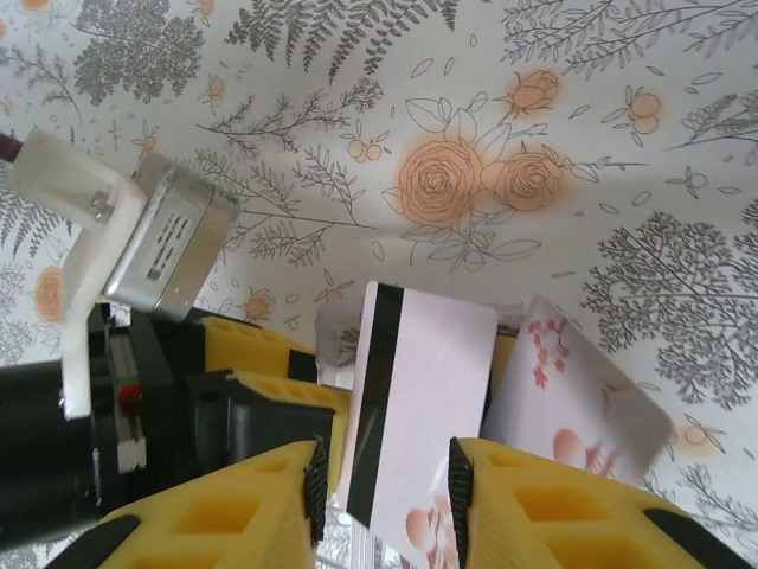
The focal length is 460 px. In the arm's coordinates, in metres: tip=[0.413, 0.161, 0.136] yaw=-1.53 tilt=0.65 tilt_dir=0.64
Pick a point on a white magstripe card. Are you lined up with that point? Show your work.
White magstripe card: pixel (419, 403)
Where the gripper would land if lowered straight down: (454, 413)
Gap right in the picture: about -0.012 m
Gap up in the picture: about 0.001 m
Picture right, in the arm's axes = (cos(yaw), sin(yaw)) = (cos(-1.53), sin(-1.53)) = (0.041, -0.999)
Picture up, in the arm's axes = (-sin(yaw), cos(yaw)) = (0.999, 0.041)
Move = gap right * picture right + gap up * picture up = -0.012 * (0.041, -0.999) + 0.001 * (0.999, 0.041) = (0.001, 0.012) m
Goal = tip + move = (0.413, 0.161) + (0.001, 0.012) = (0.414, 0.173) m
Length of the move = sqrt(0.001^2 + 0.012^2) = 0.012 m
Lined up (within 0.02 m)? 0.012 < 0.02, so yes
